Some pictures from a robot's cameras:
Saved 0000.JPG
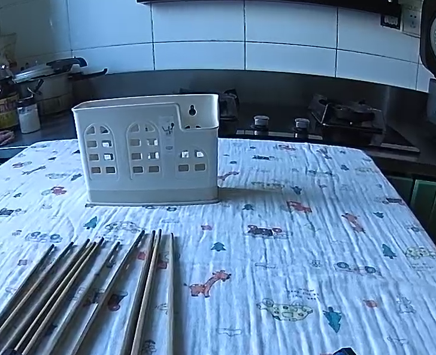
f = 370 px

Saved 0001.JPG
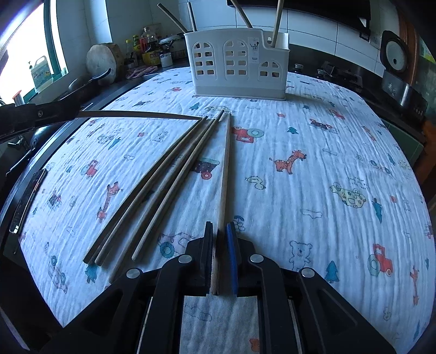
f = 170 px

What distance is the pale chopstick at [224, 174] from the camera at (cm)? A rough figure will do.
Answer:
about 16 cm
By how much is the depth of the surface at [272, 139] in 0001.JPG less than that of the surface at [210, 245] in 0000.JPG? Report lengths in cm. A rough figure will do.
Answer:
21 cm
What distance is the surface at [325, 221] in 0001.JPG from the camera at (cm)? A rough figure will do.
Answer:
about 13 cm
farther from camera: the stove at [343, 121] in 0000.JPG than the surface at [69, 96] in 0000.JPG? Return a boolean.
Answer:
false
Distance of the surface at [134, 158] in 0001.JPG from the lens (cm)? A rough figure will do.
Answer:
about 20 cm
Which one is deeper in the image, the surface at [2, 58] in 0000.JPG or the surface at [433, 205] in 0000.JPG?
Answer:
the surface at [2, 58] in 0000.JPG
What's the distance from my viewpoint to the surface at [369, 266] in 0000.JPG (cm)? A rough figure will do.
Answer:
about 38 cm
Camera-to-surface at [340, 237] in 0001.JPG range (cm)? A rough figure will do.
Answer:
about 11 cm
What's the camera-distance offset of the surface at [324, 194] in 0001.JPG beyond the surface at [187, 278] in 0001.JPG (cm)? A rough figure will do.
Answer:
about 7 cm
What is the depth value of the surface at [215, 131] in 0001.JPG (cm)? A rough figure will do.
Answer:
about 22 cm
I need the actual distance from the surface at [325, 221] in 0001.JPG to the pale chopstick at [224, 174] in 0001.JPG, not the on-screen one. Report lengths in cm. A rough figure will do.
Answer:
about 11 cm
